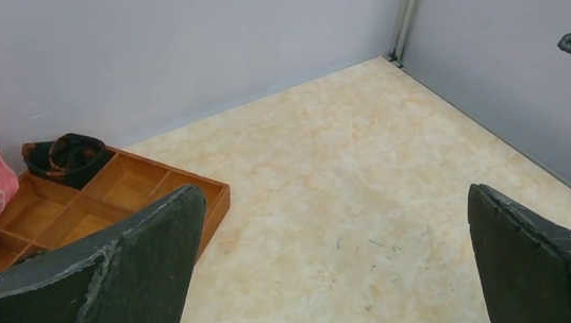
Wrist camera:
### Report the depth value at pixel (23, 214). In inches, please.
25.7

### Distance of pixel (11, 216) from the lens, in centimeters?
63.6

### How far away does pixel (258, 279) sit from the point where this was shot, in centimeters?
61.0

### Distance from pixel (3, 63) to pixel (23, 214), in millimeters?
200

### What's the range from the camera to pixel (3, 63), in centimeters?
60.3

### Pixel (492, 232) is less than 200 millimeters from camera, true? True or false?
true

